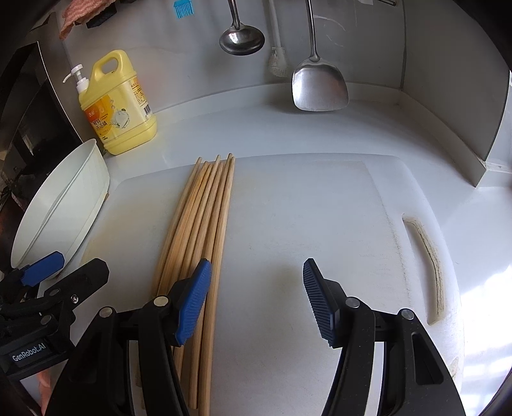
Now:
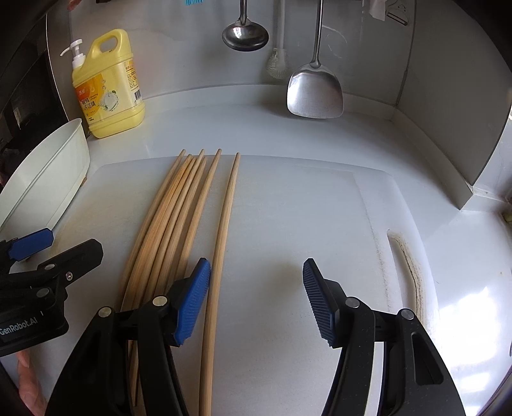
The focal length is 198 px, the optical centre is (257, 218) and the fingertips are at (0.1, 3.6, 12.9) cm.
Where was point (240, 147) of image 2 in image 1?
[252, 149]
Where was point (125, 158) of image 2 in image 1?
[144, 171]
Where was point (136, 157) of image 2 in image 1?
[154, 169]
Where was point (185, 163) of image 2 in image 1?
[203, 169]
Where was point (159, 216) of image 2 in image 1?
[184, 221]
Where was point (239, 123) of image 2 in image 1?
[250, 125]
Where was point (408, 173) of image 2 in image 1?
[419, 155]
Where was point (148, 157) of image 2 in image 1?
[166, 167]
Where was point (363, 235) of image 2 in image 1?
[378, 221]
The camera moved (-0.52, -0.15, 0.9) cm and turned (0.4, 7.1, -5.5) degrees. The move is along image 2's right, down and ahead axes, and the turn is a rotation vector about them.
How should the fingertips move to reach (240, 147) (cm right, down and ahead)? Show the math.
Match in image 1: (252, 149)
Lens distortion: small
Corrected for the turn = (252, 149) rotated by (-0.4, -7.1, 5.5) degrees = (234, 149)
Disparity in x = 234 - 240 = -6 px, too small to triangulate
Depth ~ 23.1 cm
Right of the camera ~ -2.1 cm
Down from the camera ~ -8.6 cm
From the fingertips = (right, down, depth) - fingertips = (-2.1, -8.6, 23.1) - (0.1, 3.6, 12.9) = (-2.2, -12.2, 10.2) cm
Between the fingers? no
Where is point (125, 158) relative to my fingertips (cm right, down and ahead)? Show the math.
Match in image 1: (144, 171)
Lens distortion: too large to triangulate
Depth ~ 23.3 cm
Right of the camera ~ -19.4 cm
Down from the camera ~ -8.7 cm
From the fingertips = (right, down, depth) - fingertips = (-19.4, -8.7, 23.3) - (0.1, 3.6, 12.9) = (-19.5, -12.3, 10.4) cm
Between the fingers? no
